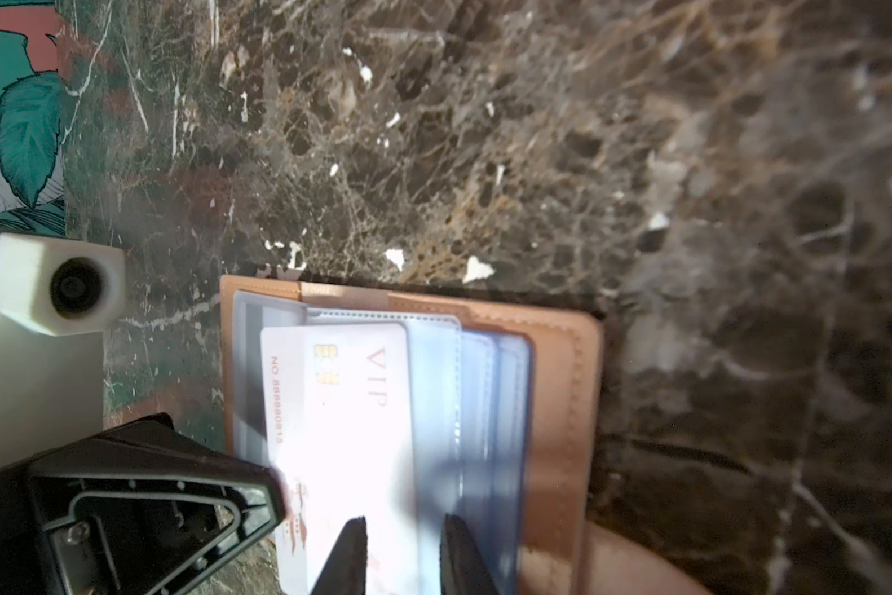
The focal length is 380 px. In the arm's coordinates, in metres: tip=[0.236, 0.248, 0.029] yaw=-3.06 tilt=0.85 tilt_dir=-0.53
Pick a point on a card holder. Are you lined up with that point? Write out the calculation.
Card holder: at (561, 380)
Where the gripper would land if it went straight down: (409, 530)
Offset right in the picture ≈ 0.036 m
Offset up in the picture ≈ 0.039 m
Picture right, in the arm's axes = (cos(yaw), sin(yaw)) = (cos(-3.06), sin(-3.06)) = (-0.997, -0.082)
Picture up, in the arm's axes = (-sin(yaw), cos(yaw)) = (0.082, -0.997)
Move = offset right * picture right + offset up * picture up = 0.036 * (-0.997, -0.082) + 0.039 * (0.082, -0.997) = (-0.033, -0.042) m
New position = tip + move = (0.236, 0.248) + (-0.033, -0.042) = (0.203, 0.206) m
Length of the move = sqrt((-0.033)^2 + (-0.042)^2) = 0.053 m
Lined up (within 0.02 m)? 0.053 >= 0.02, so no
